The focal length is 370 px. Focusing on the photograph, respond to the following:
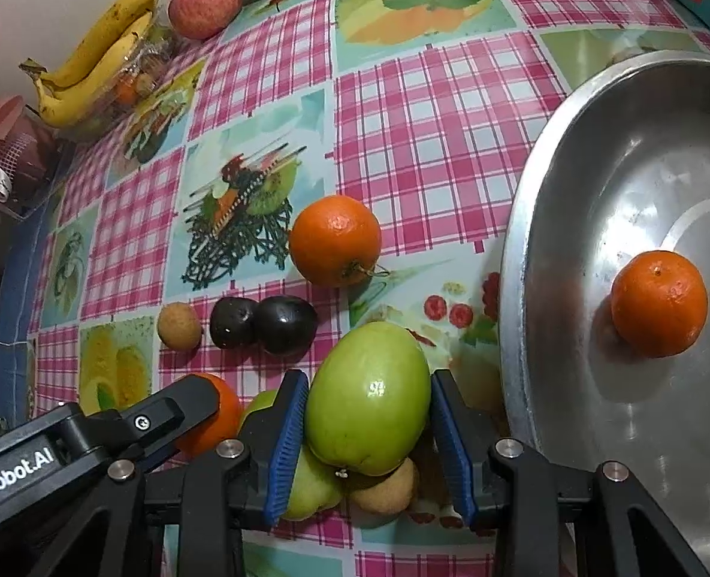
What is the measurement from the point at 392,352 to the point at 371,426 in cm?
2.4

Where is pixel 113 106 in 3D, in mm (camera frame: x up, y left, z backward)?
(206, 277, -315)

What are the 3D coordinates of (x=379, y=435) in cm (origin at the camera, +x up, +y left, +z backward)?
(-4.2, -0.7, -10.0)

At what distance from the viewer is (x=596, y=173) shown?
11.6 cm

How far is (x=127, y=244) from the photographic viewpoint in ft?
0.80

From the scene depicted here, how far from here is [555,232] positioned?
0.362 ft

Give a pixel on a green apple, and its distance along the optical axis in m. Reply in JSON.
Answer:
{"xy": [368, 398], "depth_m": 0.103}

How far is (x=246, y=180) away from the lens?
205 mm

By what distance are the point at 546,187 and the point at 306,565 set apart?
18.2 cm

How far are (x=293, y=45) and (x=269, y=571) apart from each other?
329 millimetres

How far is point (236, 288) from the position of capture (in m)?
0.19

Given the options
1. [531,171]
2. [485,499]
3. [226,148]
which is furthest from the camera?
[226,148]

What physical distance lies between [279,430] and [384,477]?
4.7 cm

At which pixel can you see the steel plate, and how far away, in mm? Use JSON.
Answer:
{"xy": [558, 210], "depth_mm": 110}

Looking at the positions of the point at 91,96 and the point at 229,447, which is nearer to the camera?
the point at 229,447

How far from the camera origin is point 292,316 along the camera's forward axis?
0.487ft

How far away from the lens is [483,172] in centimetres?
14.8

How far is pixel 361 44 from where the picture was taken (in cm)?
20.0

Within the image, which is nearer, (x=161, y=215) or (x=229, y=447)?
(x=229, y=447)
